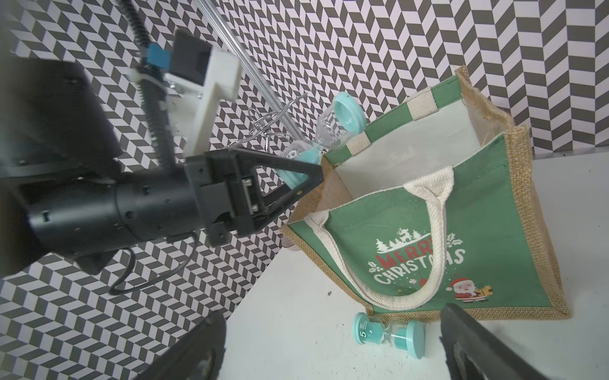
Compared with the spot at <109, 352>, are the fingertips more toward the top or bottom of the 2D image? The fingertips are nearer the top of the 2D image than the spot at <109, 352>.
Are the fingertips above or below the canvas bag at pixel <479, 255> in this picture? The fingertips appear below the canvas bag at pixel <479, 255> in the picture.
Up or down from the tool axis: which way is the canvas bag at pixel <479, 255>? To aim directly at the canvas bag at pixel <479, 255>, the end effector must shift, in its own frame, down.
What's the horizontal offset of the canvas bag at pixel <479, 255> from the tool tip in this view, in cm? Approximately 16.6 cm to the right.
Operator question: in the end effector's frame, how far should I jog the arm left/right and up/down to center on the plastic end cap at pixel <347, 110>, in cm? It's 2.3 cm to the right and 6.8 cm up.
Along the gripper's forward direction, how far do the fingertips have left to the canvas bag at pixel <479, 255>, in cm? Looks like 11.8 cm.
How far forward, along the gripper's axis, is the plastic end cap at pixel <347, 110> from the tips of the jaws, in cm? 15.6 cm more.
